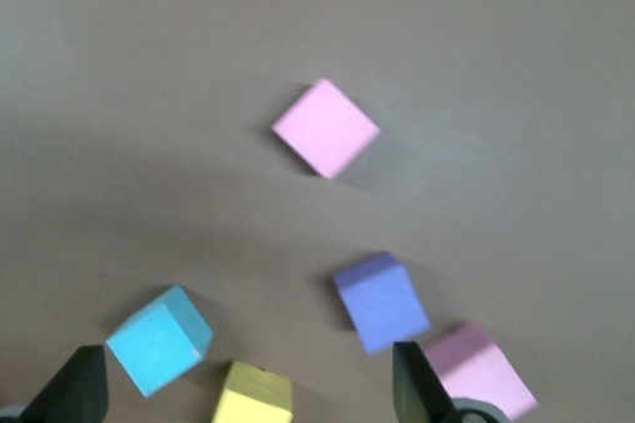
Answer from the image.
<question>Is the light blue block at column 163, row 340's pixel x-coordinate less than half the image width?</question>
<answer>yes</answer>
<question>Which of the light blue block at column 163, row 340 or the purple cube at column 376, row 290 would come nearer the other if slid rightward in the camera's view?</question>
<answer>the light blue block</answer>
